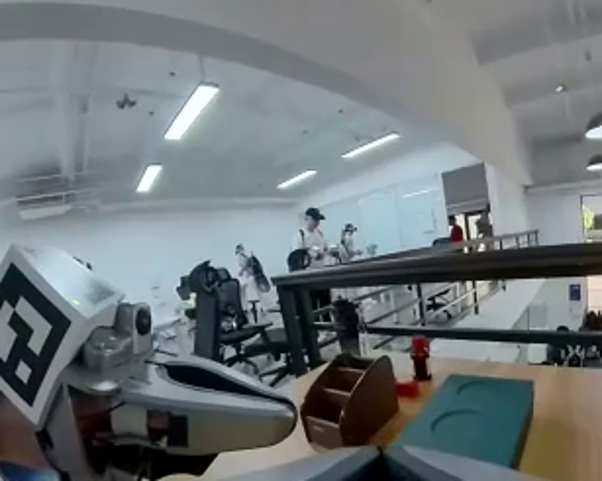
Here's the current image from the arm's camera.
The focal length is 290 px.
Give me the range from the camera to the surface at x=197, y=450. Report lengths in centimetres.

Somewhere near 13.9cm.

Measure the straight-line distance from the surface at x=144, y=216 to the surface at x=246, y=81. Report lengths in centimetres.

377.4cm or so.

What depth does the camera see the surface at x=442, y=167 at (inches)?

Estimated at 206.8in.

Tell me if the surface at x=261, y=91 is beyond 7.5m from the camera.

No.

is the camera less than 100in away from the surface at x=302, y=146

No.

